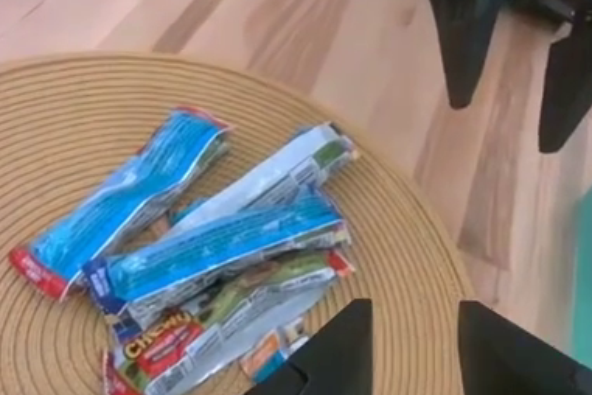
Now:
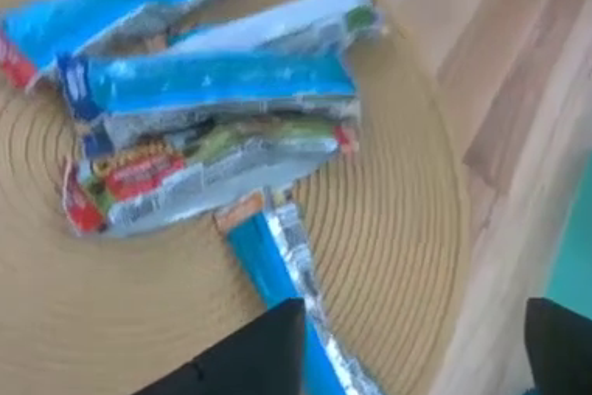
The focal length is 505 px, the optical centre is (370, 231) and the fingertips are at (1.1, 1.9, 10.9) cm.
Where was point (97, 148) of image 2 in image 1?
[127, 332]
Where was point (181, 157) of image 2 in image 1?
[198, 323]
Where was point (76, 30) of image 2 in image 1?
[93, 239]
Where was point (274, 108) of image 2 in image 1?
[270, 254]
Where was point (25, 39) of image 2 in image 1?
[54, 258]
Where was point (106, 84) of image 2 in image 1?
[124, 278]
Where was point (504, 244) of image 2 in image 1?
[518, 314]
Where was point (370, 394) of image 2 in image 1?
out of view
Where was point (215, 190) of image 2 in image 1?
[234, 342]
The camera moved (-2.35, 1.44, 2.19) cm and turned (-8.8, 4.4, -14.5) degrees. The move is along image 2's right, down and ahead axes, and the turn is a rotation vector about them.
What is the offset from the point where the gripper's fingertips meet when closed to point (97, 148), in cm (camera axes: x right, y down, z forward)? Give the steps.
Match in image 1: (127, 332)
Lens distortion: small
Corrected for the turn = (127, 332) rotated by (8.8, -4.4, 14.5) degrees = (72, 186)
Parallax in y = 186 - 148 = 38 px
Pixels from centre = 186 - 231 = -45 px
Depth = (focal length × move down - pixels from centre × move ahead) / parallax = (505 × 1.44 - (-45) × 2.19) / 38 = (727.2 - (-98.55)) / 38 = 825.75 / 38 = 21.7 cm
Right of the camera ≈ -11.9 cm
Down from the camera ≈ -3.6 cm
Offset = (right, down, depth) - fingertips = (-11.9, -3.6, 21.7) - (1.1, 1.9, 10.9) = (-13.0, -5.5, 10.8) cm
Between the fingers? no
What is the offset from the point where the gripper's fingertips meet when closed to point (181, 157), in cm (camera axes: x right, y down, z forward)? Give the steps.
Match in image 1: (198, 323)
Lens distortion: small
Corrected for the turn = (198, 323) rotated by (8.8, -4.4, 14.5) degrees = (147, 195)
Parallax in y = 195 - 157 = 38 px
Pixels from centre = 195 - 231 = -36 px
Depth = (focal length × move down - pixels from centre × move ahead) / parallax = (505 × 1.44 - (-36) × 2.19) / 38 = (727.2 - (-78.84)) / 38 = 806.04 / 38 = 21.2 cm
Right of the camera = (x - centre x) × depth / focal length = (181 - 370) × 21.2 / 505 = -7.9 cm
Down from the camera = (y - centre y) × depth / focal length = (157 - 231) × 21.2 / 505 = -3.1 cm
Offset = (right, down, depth) - fingertips = (-7.9, -3.1, 21.2) - (1.1, 1.9, 10.9) = (-9.0, -5.0, 10.3) cm
Between the fingers? no
